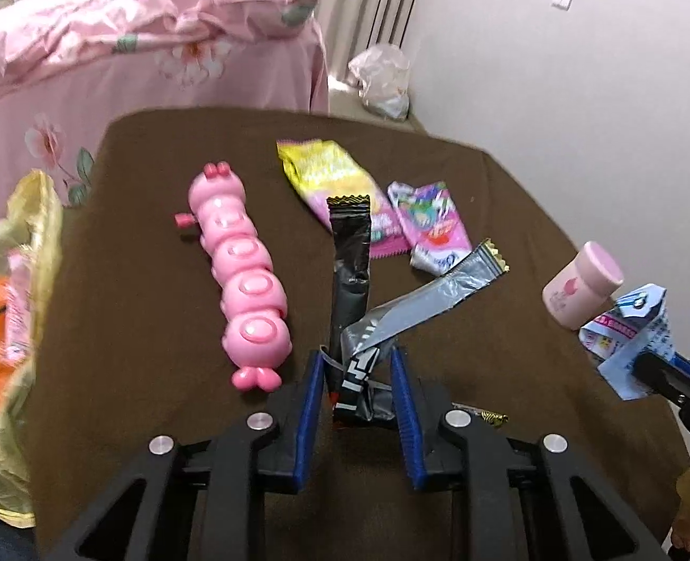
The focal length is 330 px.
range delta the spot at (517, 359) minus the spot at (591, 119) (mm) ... -411
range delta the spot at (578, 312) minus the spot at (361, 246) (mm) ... 110
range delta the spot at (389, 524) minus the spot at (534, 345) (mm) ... -99
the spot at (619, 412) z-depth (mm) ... 187
